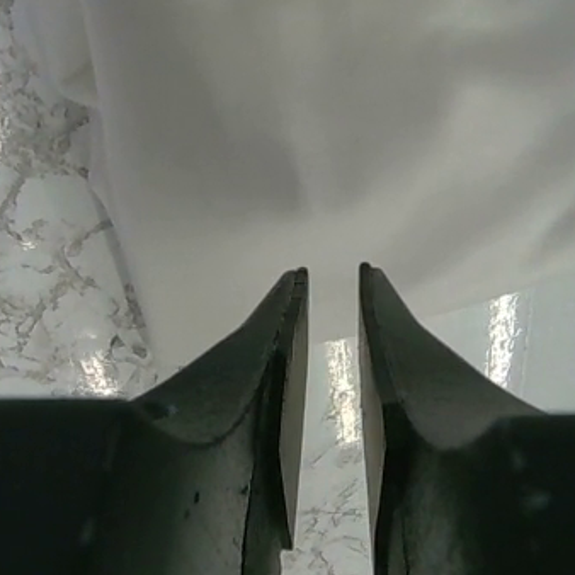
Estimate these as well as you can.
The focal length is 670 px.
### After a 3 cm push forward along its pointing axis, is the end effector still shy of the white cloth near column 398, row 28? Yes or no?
yes

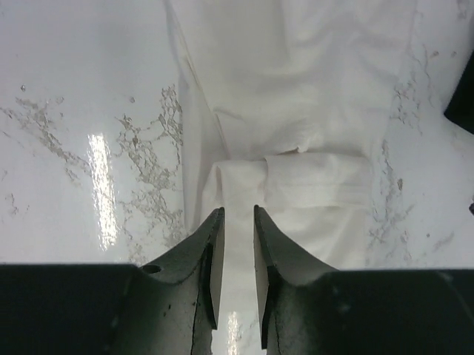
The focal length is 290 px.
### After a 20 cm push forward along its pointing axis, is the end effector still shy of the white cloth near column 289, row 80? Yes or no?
no

